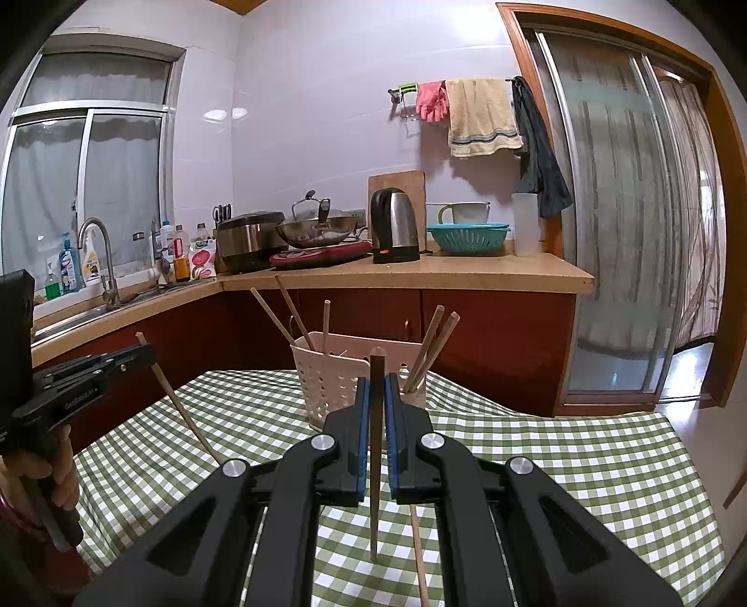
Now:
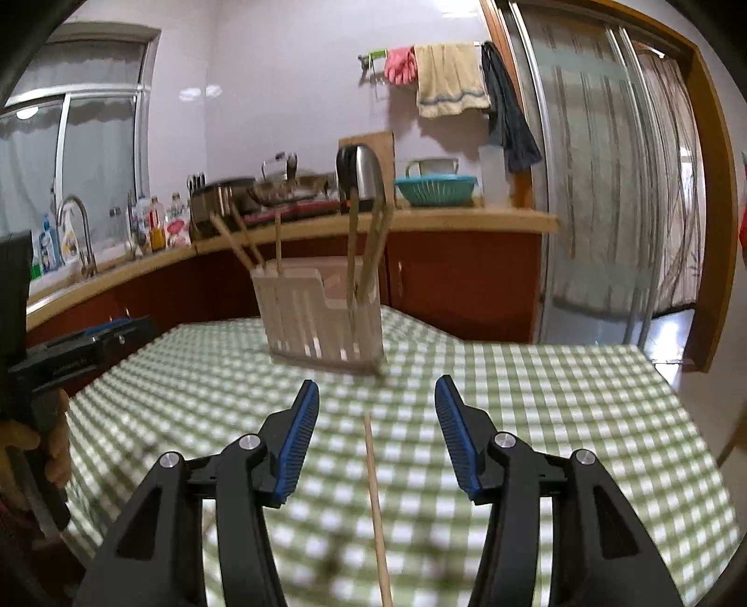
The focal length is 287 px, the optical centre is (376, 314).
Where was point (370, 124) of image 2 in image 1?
[400, 161]
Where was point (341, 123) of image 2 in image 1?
[371, 159]
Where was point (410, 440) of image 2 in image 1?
hidden
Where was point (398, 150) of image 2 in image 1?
[428, 190]
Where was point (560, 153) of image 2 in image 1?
[587, 192]
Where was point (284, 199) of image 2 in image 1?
[314, 240]
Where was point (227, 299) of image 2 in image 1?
[254, 338]
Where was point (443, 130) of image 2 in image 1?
[475, 171]
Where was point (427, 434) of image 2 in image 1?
hidden
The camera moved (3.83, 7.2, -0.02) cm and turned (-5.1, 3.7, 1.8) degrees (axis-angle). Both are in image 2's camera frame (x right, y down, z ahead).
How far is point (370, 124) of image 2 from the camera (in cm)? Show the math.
Match in image 1: (400, 161)
Lens distortion: too large to triangulate
Depth ≈ 106.0 cm
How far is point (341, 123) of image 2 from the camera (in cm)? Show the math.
Match in image 1: (371, 159)
Lens distortion: too large to triangulate
Depth ≈ 109.1 cm
